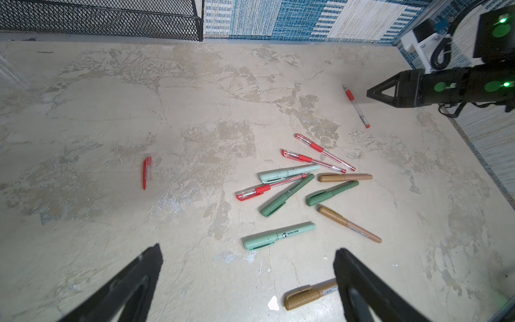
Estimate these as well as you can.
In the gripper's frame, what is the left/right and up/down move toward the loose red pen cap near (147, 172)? Left 0.164 metres / down 0.072 metres.
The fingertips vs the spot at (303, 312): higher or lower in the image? Higher.
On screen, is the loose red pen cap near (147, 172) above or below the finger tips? Above.
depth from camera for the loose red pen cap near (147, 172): 0.303 metres.
